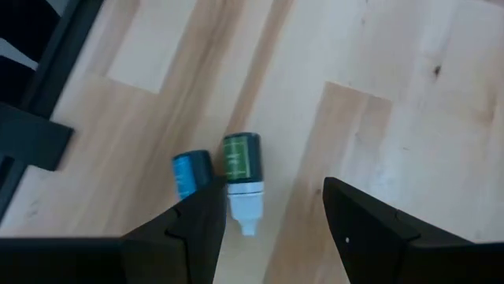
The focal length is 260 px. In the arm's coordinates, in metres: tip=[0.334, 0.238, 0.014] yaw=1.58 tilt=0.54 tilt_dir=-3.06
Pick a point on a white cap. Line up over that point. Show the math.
White cap: pixel (246, 204)
Going straight down, the gripper lands at: (274, 188)
Offset right in the image ≈ -0.014 m
Offset up in the image ≈ -0.008 m
Image right, in the arm's axes = (cos(yaw), sin(yaw)) = (cos(1.58), sin(1.58)) = (-0.009, 1.000)
Image up, in the arm's axes = (-sin(yaw), cos(yaw)) = (-1.000, -0.009)
Move = offset right × image right + offset up × image up = -0.014 × (-0.009, 1.000) + (-0.008) × (-1.000, -0.009) = (0.008, -0.014) m
Target = tip + move = (0.334, 0.238) + (0.008, -0.014) = (0.342, 0.224) m
Distance to move = √(0.008² + (-0.014)²) = 0.016 m
Lined up before the move (within 0.02 m)? 0.016 < 0.02, so yes
